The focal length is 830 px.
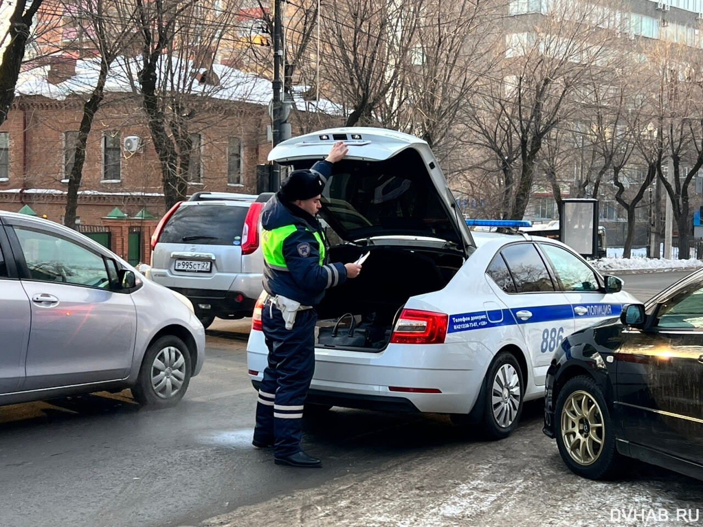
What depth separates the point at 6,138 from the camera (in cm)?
3819

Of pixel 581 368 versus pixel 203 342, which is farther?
pixel 203 342

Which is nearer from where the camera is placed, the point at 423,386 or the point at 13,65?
the point at 423,386

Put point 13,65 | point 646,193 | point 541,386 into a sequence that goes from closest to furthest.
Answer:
point 541,386
point 13,65
point 646,193

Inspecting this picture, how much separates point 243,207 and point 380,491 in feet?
21.2

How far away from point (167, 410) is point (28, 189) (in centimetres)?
3365

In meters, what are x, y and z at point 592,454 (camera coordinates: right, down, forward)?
(1.50, 1.19, 5.16)

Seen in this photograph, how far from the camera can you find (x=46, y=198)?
37.8m

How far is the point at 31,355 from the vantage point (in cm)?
600

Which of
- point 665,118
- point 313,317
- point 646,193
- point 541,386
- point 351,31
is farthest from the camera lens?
point 646,193

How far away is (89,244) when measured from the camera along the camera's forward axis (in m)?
6.68

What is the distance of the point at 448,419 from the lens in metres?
6.95

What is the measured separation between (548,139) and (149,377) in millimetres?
28313

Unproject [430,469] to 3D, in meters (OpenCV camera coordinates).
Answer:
(0.52, 1.35, 5.45)

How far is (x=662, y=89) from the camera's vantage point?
3419 cm

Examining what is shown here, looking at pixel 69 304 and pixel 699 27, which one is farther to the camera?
pixel 699 27

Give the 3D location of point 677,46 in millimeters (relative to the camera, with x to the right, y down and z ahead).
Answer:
(13730, -9126, 35000)

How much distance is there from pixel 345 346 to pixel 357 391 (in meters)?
0.40

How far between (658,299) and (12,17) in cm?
1242

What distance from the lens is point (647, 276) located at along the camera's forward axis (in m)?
30.5

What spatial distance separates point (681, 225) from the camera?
135ft

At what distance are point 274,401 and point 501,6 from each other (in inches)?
794

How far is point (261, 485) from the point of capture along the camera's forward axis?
5.05m
